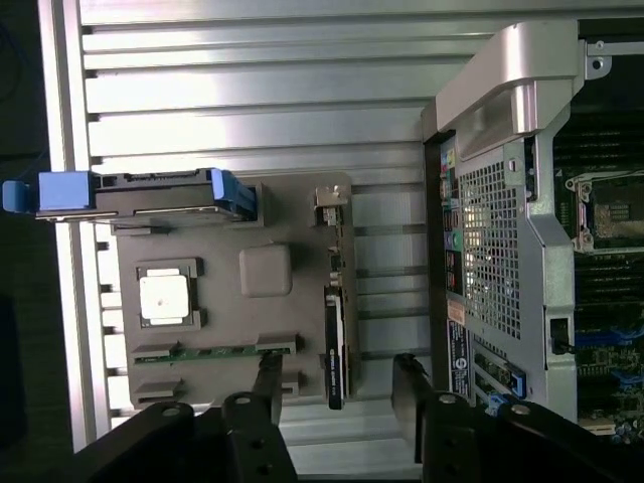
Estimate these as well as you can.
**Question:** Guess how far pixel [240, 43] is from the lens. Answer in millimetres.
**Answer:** 369 millimetres

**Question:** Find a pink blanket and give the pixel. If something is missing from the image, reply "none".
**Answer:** none

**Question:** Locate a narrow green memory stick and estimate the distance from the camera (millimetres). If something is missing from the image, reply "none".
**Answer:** [212, 350], 361 millimetres

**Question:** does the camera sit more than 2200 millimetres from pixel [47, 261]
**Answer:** nope

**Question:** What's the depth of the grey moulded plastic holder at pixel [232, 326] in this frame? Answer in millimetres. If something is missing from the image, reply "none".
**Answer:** 369 millimetres

